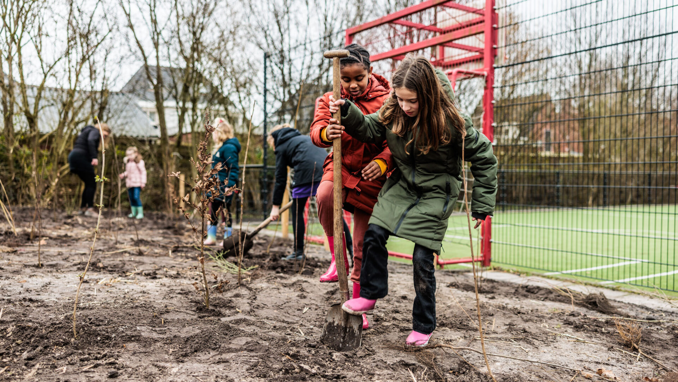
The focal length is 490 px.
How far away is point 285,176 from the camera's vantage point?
16.8ft

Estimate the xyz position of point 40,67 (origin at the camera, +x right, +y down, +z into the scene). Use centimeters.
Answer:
(-605, -250, 984)

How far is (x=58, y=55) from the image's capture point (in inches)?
391

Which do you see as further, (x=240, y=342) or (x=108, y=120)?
(x=108, y=120)

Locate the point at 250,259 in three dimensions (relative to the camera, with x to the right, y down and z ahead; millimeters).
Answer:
(-934, 722, 5105)

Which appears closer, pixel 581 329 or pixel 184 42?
pixel 581 329

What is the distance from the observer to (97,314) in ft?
9.12

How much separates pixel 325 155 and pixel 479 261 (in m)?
2.08

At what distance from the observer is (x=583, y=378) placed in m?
2.37

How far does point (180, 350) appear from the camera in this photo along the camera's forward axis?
237 centimetres

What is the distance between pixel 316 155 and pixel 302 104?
3.22 metres

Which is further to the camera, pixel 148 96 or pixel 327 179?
pixel 148 96

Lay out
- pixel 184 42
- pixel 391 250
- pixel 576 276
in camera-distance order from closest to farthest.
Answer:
1. pixel 576 276
2. pixel 391 250
3. pixel 184 42

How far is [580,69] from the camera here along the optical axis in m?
5.43

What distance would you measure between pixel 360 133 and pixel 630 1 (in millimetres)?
3322

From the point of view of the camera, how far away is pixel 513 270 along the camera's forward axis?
213 inches

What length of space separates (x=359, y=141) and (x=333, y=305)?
0.94 meters

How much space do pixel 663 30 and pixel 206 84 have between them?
1087 cm

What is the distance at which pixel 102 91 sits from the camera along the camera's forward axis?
11344 millimetres

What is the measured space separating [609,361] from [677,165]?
14.2 ft

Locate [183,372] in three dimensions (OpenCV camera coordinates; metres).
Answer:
(-0.68, 0.79, 2.12)

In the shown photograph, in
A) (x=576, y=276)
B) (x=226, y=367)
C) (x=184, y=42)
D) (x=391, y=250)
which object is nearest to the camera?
(x=226, y=367)

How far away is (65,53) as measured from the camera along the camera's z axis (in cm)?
995
